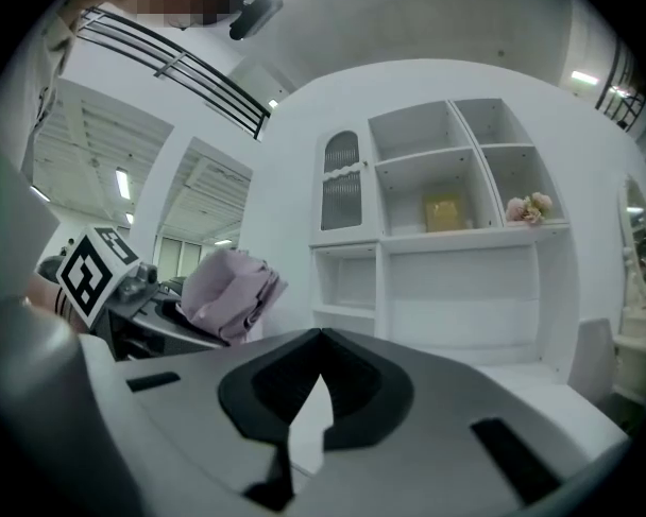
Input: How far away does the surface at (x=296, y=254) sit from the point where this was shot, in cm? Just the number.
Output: 105.4
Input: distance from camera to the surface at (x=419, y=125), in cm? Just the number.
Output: 59.6
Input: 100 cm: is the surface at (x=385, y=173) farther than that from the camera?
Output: No.
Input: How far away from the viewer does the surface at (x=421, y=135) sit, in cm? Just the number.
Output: 64.9
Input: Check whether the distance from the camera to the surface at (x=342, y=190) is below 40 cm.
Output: No.
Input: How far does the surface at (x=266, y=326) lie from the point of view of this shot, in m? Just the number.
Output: 1.124
